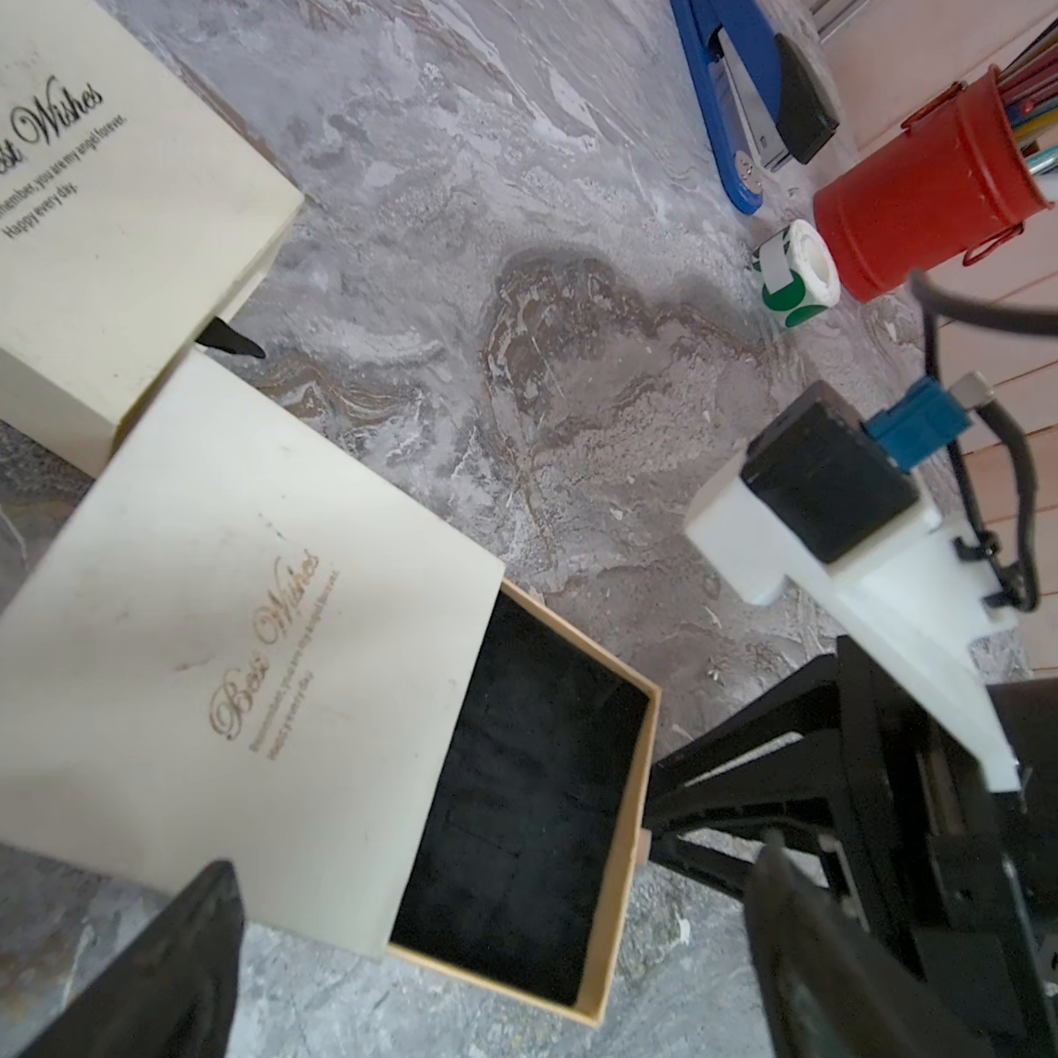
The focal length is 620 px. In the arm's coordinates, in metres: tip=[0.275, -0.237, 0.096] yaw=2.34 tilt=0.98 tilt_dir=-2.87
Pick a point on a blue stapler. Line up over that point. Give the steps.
Blue stapler: pixel (747, 86)
Where the gripper would land: (371, 849)
Offset right in the image ≈ 0.217 m
Offset up in the image ≈ 0.377 m
Image right, in the arm's axes = (cos(yaw), sin(yaw)) = (cos(2.34), sin(2.34)) = (-0.696, 0.718)
Image up, in the arm's axes = (-sin(yaw), cos(yaw)) = (-0.718, -0.696)
Move = offset right × image right + offset up × image up = 0.217 × (-0.696, 0.718) + 0.377 × (-0.718, -0.696) = (-0.422, -0.107) m
New position = tip + move = (0.275, -0.237) + (-0.422, -0.107) = (-0.147, -0.344) m
Distance to move = √((-0.422)² + (-0.107)²) = 0.435 m
Already lined up (within 0.02 m)? 0.435 ≥ 0.02, so no
